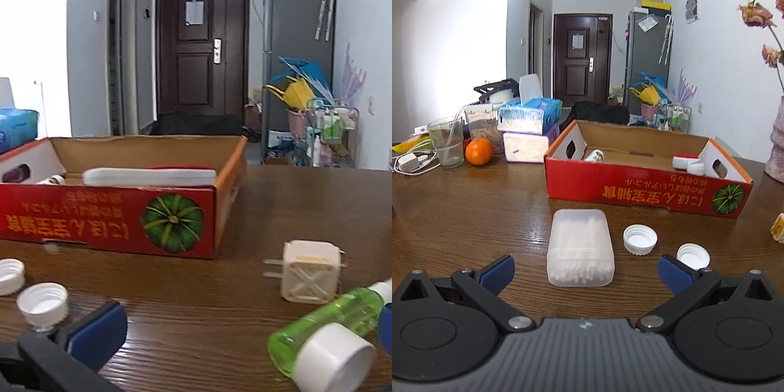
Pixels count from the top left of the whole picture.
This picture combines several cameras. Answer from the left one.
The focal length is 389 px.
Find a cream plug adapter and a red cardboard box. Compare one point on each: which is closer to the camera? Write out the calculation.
Cream plug adapter: at (311, 271), depth ≈ 28.8 cm
Red cardboard box: at (87, 222), depth ≈ 35.4 cm
Comparison: 28.8 < 35.4
Closer: cream plug adapter
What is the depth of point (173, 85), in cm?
456.2
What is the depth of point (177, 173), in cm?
43.7
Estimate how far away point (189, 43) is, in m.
4.36
